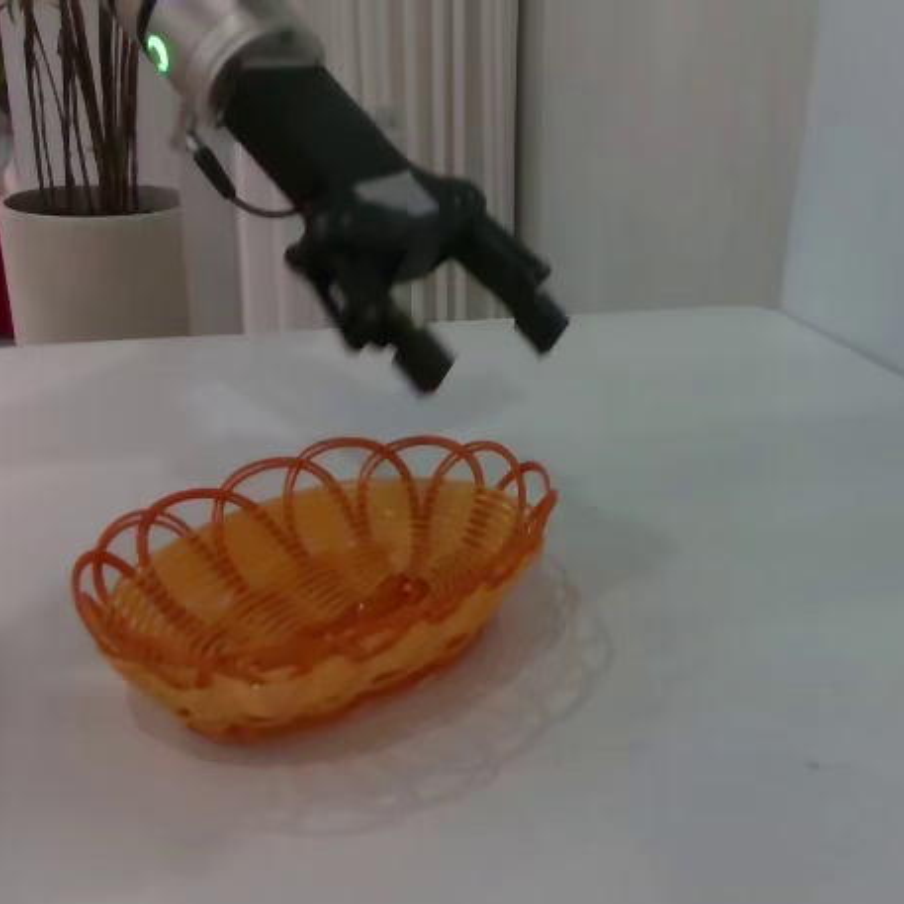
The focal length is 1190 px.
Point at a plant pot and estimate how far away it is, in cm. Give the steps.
Pixel: (88, 277)
Endpoints: (6, 269), (182, 258)
Size in pixels = √((182 - 6)² + (269 - 258)²) = 176 px
Real size ≈ 31.8 cm
Distance = focal length · real size / size in pixels = 1190 · 31.8 / 176 = 215.0 cm
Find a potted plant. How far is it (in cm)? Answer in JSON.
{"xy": [93, 238], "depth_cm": 204.9}
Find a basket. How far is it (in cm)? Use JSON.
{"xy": [313, 602], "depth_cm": 42.0}
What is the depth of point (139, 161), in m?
2.369
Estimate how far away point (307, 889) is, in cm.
29.5
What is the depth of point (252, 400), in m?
0.622
